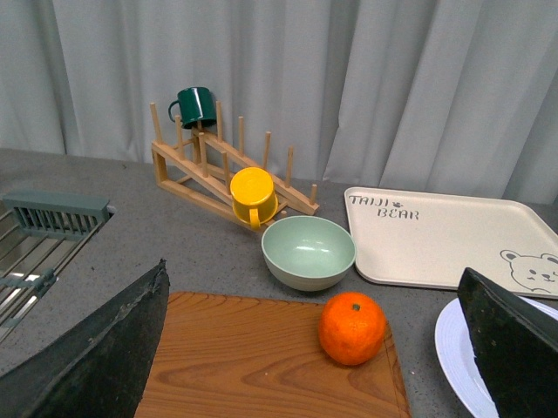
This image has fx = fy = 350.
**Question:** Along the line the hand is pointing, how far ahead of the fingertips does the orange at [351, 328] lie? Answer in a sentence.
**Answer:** Ignoring sideways offset, the orange at [351, 328] is ahead of the fingertips along the gripper's pointing direction by 6.8 inches.

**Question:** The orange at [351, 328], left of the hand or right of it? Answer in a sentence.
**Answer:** To center on the orange at [351, 328], the arm must translate right.

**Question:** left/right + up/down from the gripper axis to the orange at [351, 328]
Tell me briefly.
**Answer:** Shift 2.6 inches to the right and 8.5 inches down.

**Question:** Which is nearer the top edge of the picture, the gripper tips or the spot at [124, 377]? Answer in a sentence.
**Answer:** The gripper tips are closer to the top edge than the spot at [124, 377].

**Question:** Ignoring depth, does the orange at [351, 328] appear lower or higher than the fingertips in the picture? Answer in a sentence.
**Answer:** In the picture, the orange at [351, 328] appears lower than the fingertips.

